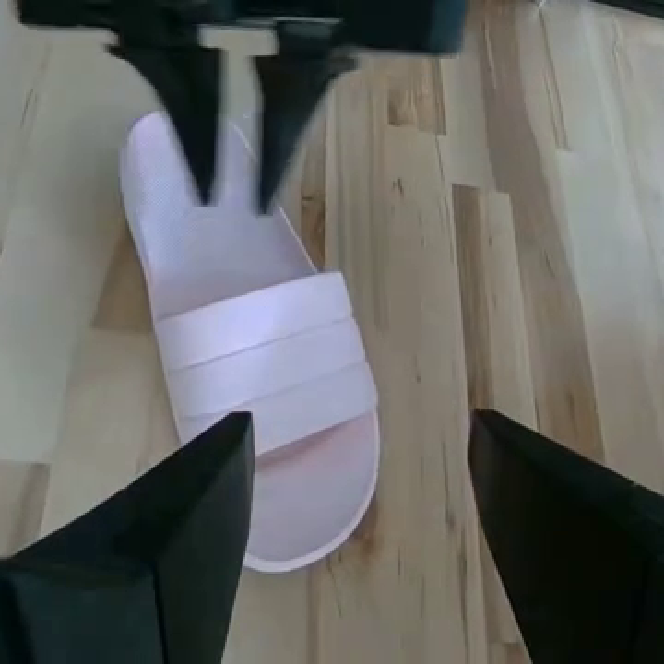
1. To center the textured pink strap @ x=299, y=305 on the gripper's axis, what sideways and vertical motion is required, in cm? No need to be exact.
left by 2 centimeters, down by 3 centimeters
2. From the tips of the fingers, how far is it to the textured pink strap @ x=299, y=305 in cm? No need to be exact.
~17 centimeters
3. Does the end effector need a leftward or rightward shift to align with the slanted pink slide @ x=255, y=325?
left
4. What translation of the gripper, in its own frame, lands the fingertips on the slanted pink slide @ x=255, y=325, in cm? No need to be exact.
left by 4 centimeters, down by 3 centimeters, forward by 15 centimeters
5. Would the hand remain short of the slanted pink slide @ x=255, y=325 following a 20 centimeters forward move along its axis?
no
